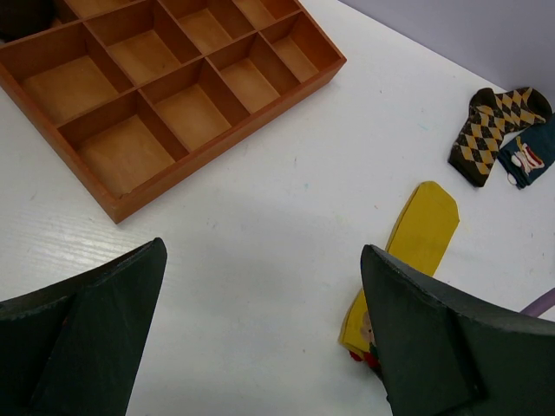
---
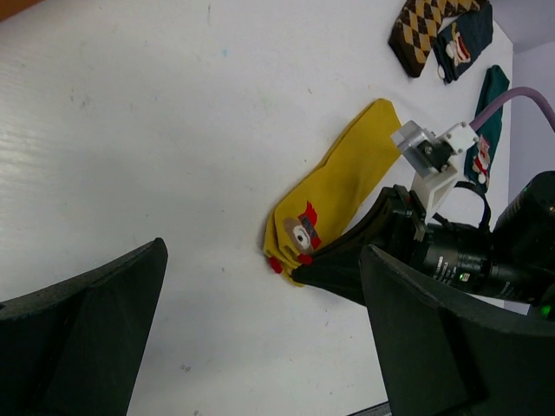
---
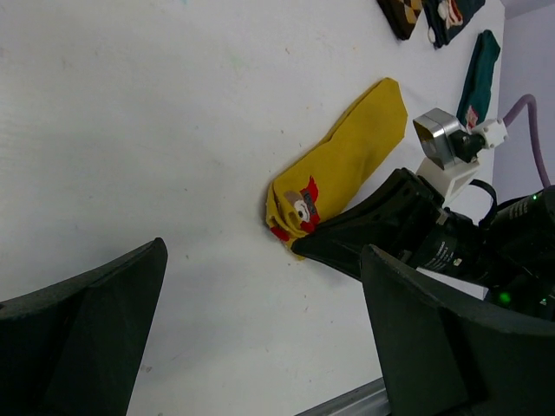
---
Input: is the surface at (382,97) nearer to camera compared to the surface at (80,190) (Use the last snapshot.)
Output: Nope.
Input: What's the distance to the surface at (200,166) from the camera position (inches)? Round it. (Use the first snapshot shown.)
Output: 15 inches.
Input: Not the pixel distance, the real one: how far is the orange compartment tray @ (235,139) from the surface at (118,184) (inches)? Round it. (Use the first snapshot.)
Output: 5 inches.
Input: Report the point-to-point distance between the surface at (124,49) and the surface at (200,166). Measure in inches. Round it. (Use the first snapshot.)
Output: 6 inches.
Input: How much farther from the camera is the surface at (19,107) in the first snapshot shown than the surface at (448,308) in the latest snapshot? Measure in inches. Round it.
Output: 10 inches.
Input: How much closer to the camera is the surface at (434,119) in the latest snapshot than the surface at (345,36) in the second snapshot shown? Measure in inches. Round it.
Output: 4 inches.
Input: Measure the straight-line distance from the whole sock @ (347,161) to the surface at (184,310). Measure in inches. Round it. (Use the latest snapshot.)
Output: 9 inches.
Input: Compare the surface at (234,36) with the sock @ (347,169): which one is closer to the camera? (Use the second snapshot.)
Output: The surface at (234,36).
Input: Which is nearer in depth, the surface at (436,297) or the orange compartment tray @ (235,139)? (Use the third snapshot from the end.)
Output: The surface at (436,297).
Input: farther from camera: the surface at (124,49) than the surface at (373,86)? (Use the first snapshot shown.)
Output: Nope.
